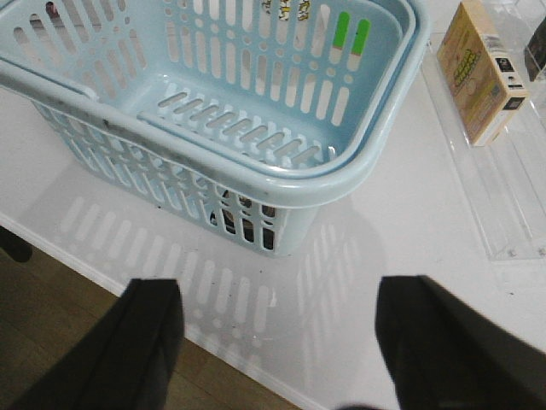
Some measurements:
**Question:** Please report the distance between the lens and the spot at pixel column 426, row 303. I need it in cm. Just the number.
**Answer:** 9.9

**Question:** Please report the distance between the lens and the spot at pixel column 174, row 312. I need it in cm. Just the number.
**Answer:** 10.3

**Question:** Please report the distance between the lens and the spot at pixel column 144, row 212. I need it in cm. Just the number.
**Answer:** 43.2

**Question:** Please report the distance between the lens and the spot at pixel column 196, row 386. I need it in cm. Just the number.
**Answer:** 108.0

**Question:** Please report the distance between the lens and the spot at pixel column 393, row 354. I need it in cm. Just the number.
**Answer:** 9.9

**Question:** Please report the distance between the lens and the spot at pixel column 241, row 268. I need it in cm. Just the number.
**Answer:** 40.6

